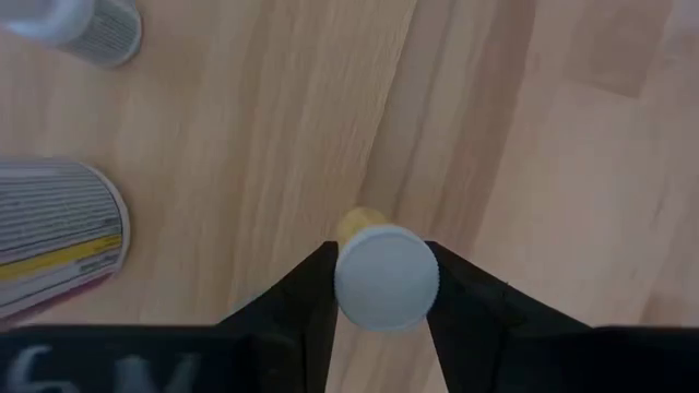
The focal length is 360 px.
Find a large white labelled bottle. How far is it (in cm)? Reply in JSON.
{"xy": [55, 234], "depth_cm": 12.9}
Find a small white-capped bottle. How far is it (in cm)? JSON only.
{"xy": [384, 276], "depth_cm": 8.5}
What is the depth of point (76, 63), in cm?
15.7
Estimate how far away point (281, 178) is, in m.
0.161
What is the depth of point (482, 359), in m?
0.068
